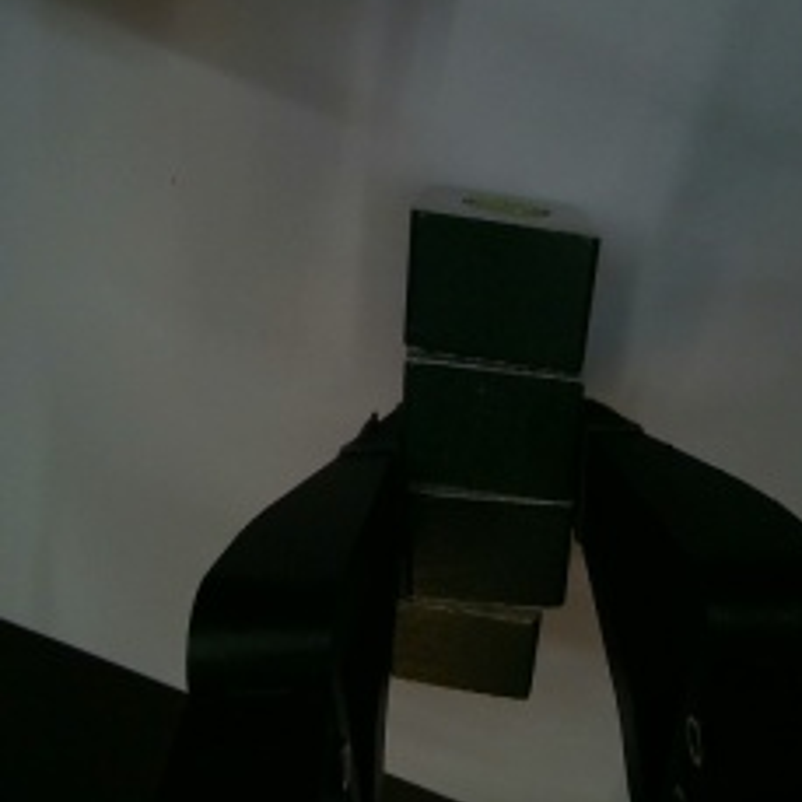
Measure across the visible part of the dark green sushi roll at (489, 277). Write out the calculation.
Real span ≈ 3.5 cm
Opposite edges: (411, 266), (588, 292)
Span in pixels = √((588 - 411)² + (292 - 266)²) = 179 px
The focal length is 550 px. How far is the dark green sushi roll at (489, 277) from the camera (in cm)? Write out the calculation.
Depth = focal length × real span / span in pixels = 550 × 3.5 / 179 = 10.8 cm
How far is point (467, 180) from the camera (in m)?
0.15
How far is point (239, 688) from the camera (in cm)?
7.0
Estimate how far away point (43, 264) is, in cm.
17.3
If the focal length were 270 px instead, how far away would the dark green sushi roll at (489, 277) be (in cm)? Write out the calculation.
Depth = focal length × real span / span in pixels = 270 × 3.5 / 179 = 5.3 cm
